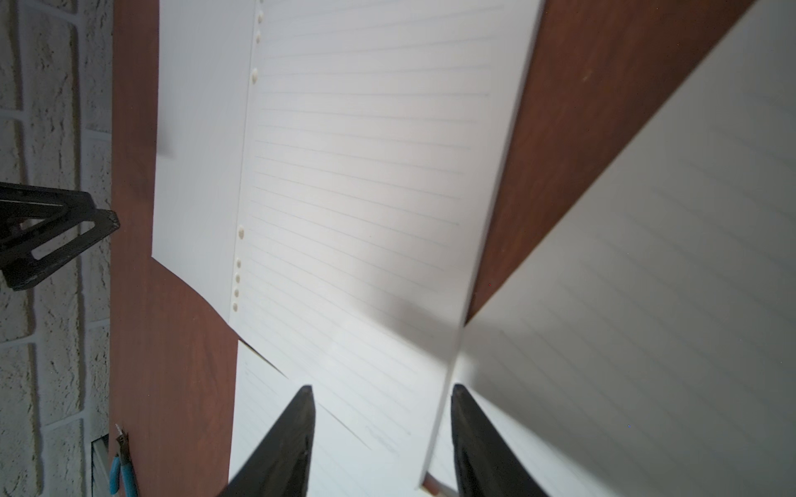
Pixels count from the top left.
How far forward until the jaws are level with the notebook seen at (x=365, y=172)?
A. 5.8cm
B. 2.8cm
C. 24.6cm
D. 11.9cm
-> A.
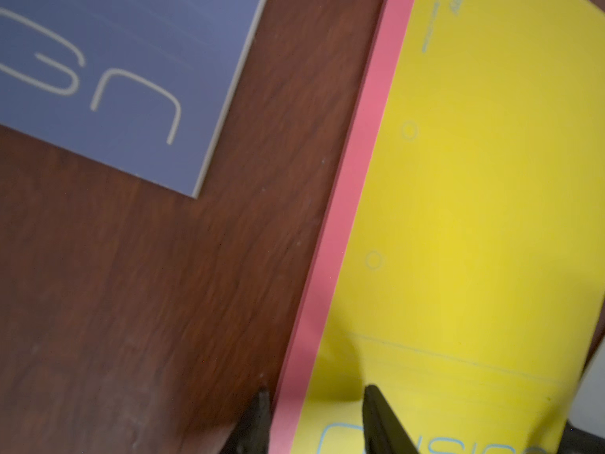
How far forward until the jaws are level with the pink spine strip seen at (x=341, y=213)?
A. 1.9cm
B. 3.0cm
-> B.
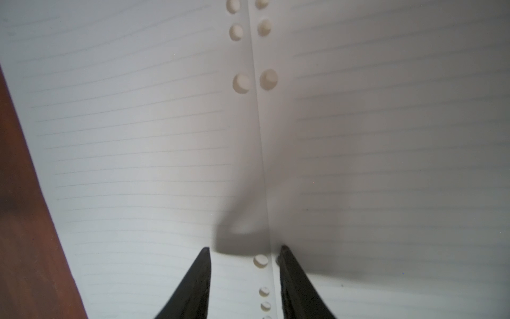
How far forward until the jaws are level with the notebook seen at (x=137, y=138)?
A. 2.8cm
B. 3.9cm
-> A.
